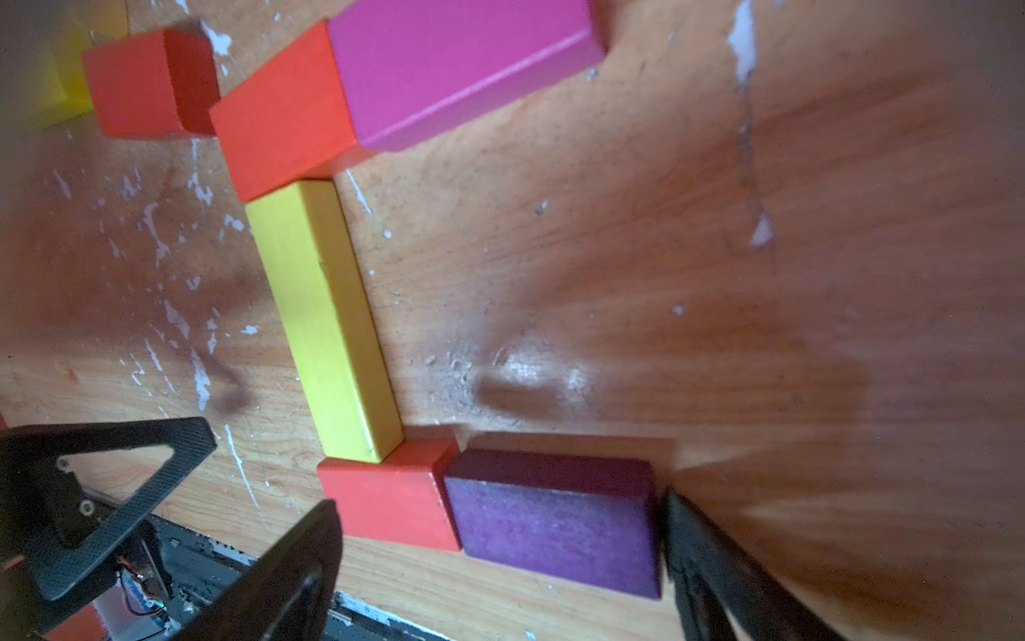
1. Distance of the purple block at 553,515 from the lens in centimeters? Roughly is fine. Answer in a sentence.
The purple block at 553,515 is at a depth of 10 centimeters.
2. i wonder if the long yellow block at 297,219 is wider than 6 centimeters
no
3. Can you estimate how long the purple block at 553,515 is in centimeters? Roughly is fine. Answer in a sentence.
Physically, the purple block at 553,515 is about 6 centimeters in length.
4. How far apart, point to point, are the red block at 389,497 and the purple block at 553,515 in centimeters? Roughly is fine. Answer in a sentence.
The 3D distance between the red block at 389,497 and the purple block at 553,515 comes to 6 centimeters.
